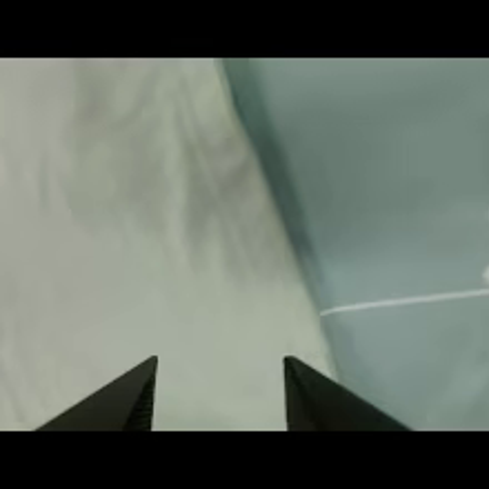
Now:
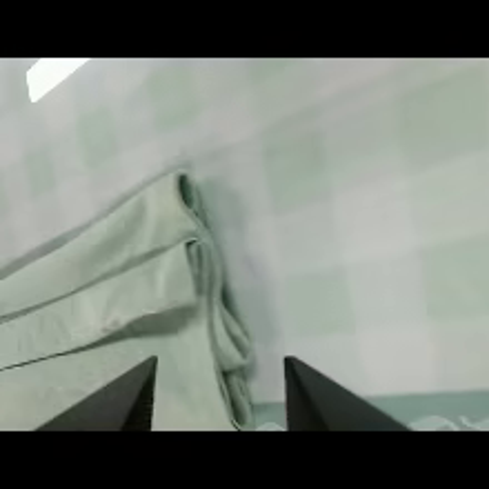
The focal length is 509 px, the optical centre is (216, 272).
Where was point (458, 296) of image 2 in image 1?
out of view
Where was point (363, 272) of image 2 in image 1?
out of view
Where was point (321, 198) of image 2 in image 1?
out of view
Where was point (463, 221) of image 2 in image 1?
out of view
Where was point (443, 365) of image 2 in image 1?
out of view
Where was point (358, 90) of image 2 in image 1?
out of view
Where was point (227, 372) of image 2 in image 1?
out of view
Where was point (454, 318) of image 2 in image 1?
out of view
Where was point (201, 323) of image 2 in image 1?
out of view
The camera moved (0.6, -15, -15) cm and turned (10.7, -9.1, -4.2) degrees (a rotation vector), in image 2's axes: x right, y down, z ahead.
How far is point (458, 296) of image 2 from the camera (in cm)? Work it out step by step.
Same point in image 1: out of view, so can't triangulate
Estimated depth ~ 26.4 cm
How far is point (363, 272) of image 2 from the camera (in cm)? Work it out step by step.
Same point in image 1: out of view, so can't triangulate
Estimated depth ~ 29.2 cm
